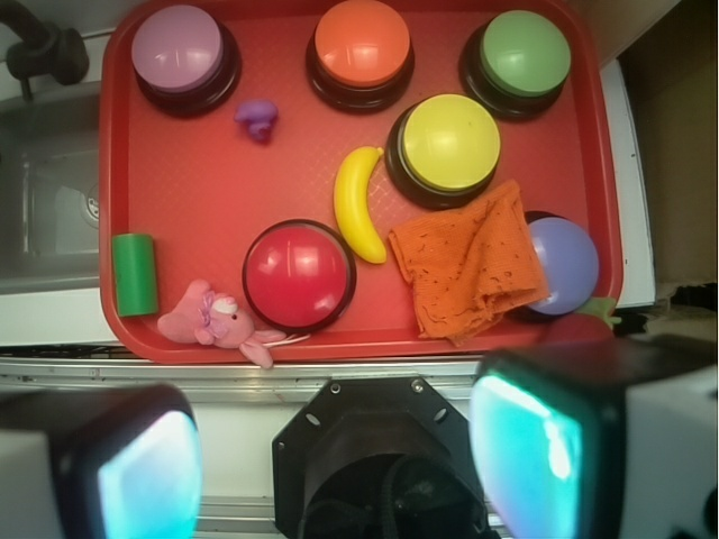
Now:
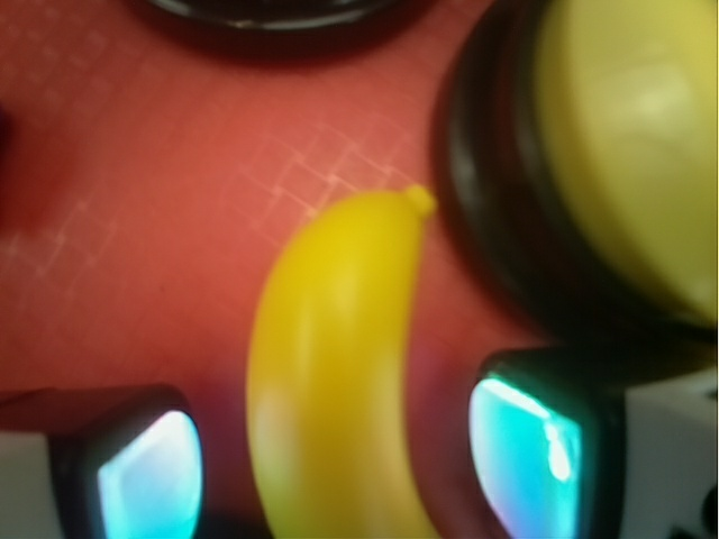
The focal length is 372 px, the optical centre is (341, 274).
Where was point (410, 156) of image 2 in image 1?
[381, 142]
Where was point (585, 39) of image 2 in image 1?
[411, 121]
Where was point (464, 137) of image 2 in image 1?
[392, 138]
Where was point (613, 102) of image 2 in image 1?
[412, 134]
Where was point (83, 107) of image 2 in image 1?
[299, 116]
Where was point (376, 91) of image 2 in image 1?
[376, 124]
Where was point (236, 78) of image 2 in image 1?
[340, 115]
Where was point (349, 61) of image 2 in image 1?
[370, 115]
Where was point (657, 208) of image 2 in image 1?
[416, 153]
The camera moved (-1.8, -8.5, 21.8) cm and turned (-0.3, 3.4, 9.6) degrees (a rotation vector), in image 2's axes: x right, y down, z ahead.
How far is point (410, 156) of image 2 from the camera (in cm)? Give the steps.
In image 1: (381, 142)
Lens distortion: small
With the camera's turn undone = (381, 142) rotated by (0.3, -3.4, -9.6) degrees = (336, 137)
Shift in x = 336 - 410 = -74 px
Pixels from centre = 336 - 341 = -5 px
Depth = (focal length * move right - pixels from centre * move ahead) / shift = (372 * (-1.8) - (-5) * 21.8) / (-74) = (-669.6 - (-109)) / (-74) = -560.6 / (-74) = 7.6 cm
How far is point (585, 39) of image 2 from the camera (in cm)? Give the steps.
In image 1: (411, 121)
Lens distortion: too large to triangulate
Depth by eye ≈ 4.7 cm
